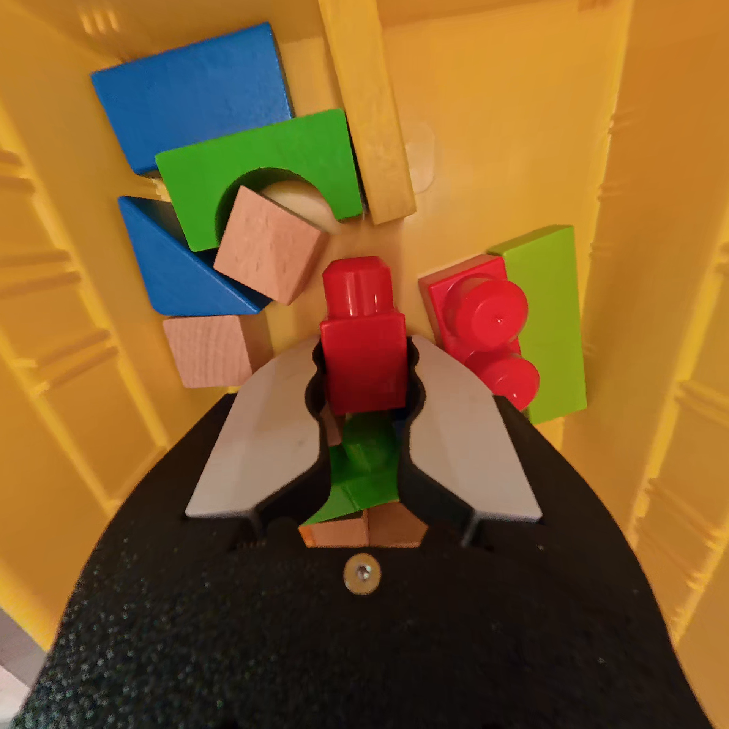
Prompt: Find the distance between the surface at (322,251) and the surface at (575,53). Tell me briefly.
Response: Approximately 11.6 cm.

Prompt: What depth would a depth sensor at the camera report for the surface at (575,53)? Tell me briefly.
Response: Somewhere near 11.0 cm.

Prompt: Camera-to-surface at (516,482) range? Tell me briefly.
Response: Estimated at 6.7 cm.

Prompt: Which lies at a shorter distance from the camera: the surface at (322,251) or the surface at (185,513)? Tell me briefly.
Response: Closer: the surface at (185,513)

Prompt: Please report the distance between the lens and the surface at (52,176). Tell me briefly.
Response: Estimated at 8.5 cm.

Prompt: Compare the surface at (704,725) with the surface at (167,469): which one is closer to the camera? Tell me briefly.
Response: Looks like the surface at (704,725).

